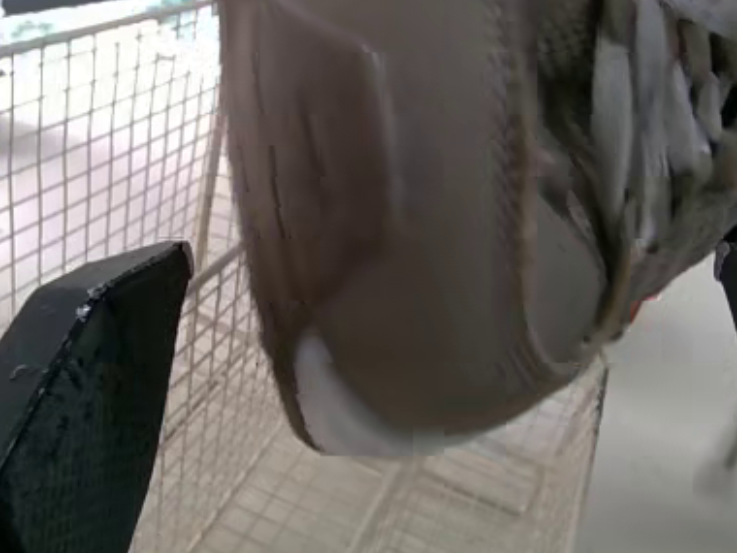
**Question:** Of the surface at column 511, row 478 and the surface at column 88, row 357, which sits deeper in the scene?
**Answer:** the surface at column 511, row 478

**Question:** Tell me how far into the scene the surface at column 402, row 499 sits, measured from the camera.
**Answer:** 400 mm

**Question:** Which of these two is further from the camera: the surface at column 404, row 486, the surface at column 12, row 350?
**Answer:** the surface at column 404, row 486

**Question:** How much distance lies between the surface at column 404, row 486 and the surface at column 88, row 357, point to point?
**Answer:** 352 mm

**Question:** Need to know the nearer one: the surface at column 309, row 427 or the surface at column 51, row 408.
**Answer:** the surface at column 51, row 408

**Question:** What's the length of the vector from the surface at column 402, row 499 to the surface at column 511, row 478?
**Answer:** 66 mm

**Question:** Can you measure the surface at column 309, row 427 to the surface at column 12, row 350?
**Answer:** 40 mm

